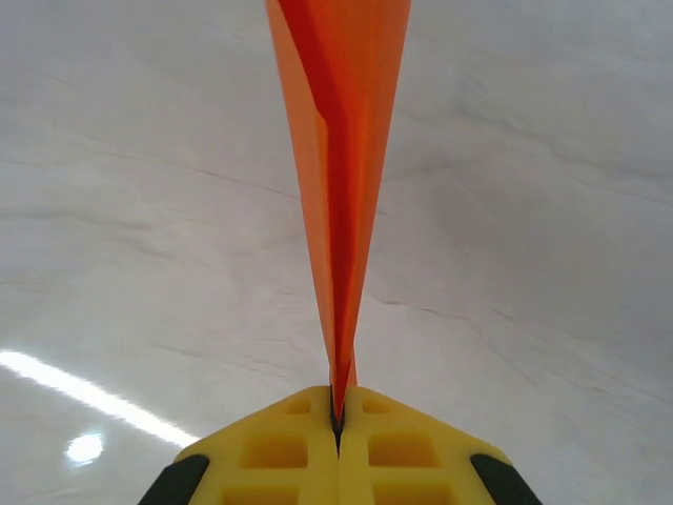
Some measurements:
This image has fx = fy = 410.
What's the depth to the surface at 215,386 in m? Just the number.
0.228
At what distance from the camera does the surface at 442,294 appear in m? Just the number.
0.245
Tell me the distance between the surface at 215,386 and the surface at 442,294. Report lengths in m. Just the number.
0.140
